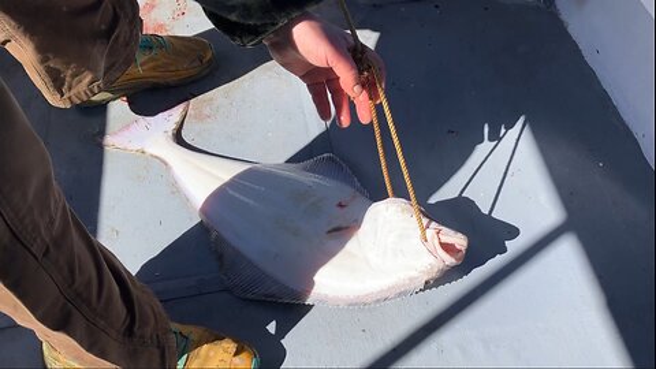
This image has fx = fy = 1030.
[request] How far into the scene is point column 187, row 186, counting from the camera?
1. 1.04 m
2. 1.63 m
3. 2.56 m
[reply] 2.
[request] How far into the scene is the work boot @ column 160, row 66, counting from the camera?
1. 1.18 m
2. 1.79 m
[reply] 2.
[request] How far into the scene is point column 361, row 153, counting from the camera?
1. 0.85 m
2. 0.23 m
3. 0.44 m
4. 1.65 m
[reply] 4.
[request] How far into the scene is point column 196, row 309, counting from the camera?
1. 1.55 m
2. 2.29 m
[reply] 1.
